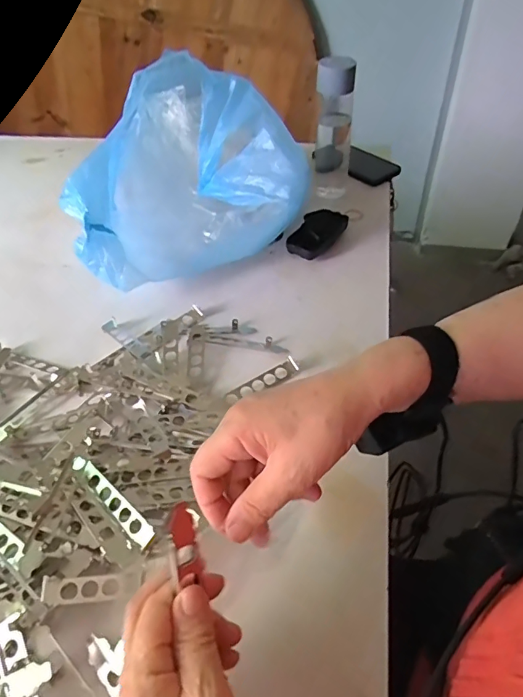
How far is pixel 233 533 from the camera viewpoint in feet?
1.01

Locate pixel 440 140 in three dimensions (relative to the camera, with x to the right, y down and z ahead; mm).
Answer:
(603, -703, 1562)

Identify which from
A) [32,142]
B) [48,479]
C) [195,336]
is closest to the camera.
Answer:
[48,479]

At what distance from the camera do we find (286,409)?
0.29 metres

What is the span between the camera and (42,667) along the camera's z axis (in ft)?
1.05

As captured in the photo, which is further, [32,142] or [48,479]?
[32,142]

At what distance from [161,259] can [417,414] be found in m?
0.43

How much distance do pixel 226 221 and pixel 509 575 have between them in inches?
19.44

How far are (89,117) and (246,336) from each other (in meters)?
1.27

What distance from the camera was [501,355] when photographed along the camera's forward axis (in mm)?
314

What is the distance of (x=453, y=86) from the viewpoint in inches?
55.98

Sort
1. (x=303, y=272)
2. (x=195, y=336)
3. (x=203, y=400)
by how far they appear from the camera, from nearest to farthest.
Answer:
(x=203, y=400) < (x=195, y=336) < (x=303, y=272)

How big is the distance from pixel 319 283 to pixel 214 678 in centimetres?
45.8

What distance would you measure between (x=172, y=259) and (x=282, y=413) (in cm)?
40.7

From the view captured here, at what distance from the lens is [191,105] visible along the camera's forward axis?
670 mm

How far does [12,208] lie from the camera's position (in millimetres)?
788

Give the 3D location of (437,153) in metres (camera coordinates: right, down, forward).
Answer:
(0.609, -0.675, 1.600)

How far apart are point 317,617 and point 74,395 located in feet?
1.08

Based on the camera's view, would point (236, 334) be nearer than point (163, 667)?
No

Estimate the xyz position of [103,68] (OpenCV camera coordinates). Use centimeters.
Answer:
(-47.9, -84.6, 140.0)

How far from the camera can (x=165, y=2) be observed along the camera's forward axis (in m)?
1.33

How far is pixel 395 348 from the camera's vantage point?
12.16 inches
